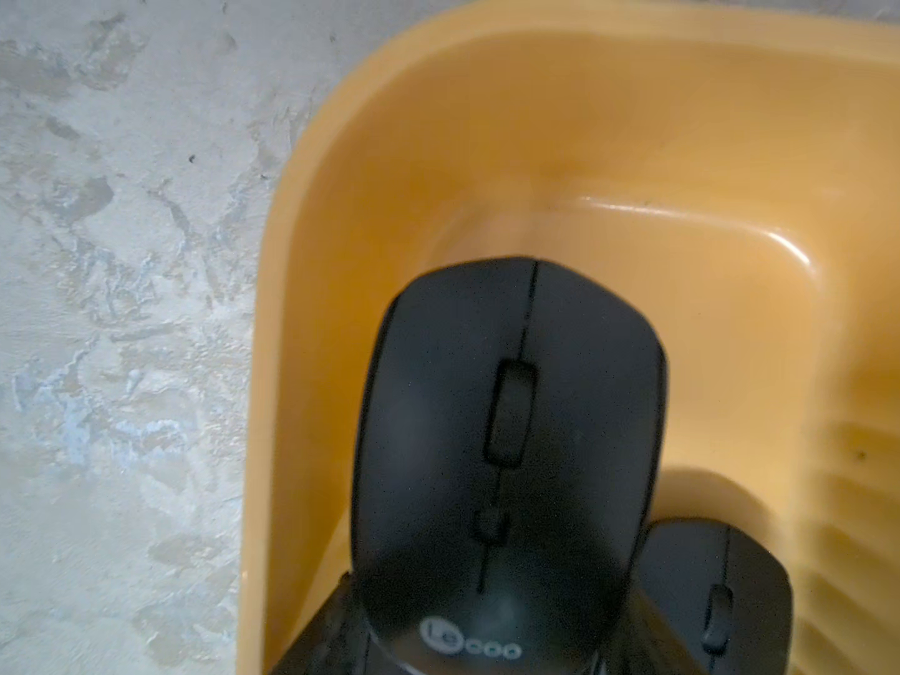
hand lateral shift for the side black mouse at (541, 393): Right by 0.8 centimetres.
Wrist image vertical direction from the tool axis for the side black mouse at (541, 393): Up.
